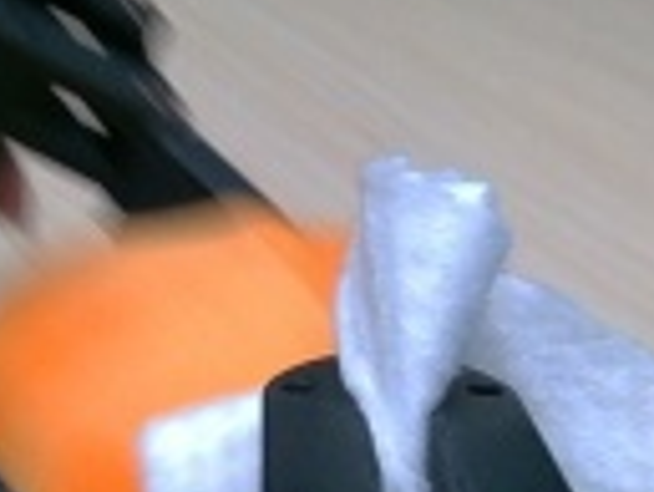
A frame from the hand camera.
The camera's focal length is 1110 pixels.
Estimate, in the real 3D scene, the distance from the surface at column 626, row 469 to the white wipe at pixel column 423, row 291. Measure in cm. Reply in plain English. Going straight from the surface at column 626, row 469 to the white wipe at pixel column 423, row 291 covers 2.9 centimeters.
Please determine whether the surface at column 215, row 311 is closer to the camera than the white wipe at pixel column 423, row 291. No
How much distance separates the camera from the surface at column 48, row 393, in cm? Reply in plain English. Looking through the camera, the surface at column 48, row 393 is about 11.5 centimeters away.
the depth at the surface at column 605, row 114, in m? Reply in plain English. In this image, the depth of the surface at column 605, row 114 is roughly 0.493 meters.
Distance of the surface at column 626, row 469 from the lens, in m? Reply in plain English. In this image, the depth of the surface at column 626, row 469 is roughly 0.108 meters.
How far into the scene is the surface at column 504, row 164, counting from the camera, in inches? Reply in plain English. The camera is separated from the surface at column 504, row 164 by 17.5 inches.
